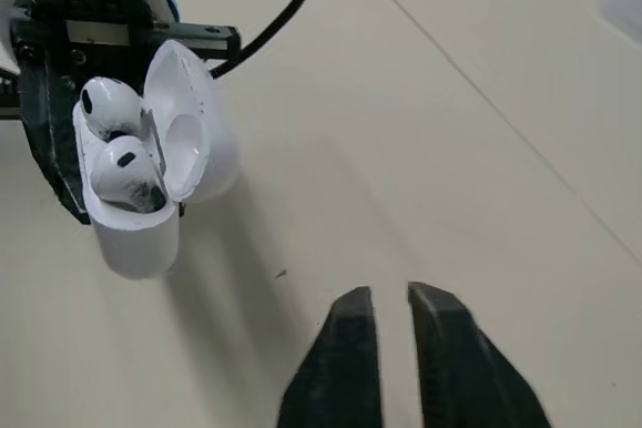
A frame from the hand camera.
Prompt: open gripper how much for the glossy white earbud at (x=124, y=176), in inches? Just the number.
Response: 0.6

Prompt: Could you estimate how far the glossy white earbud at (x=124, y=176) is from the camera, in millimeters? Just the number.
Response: 101

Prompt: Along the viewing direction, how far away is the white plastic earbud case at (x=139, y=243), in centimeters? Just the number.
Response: 10.6

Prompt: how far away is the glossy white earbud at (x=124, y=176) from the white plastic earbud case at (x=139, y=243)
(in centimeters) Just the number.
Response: 1.6

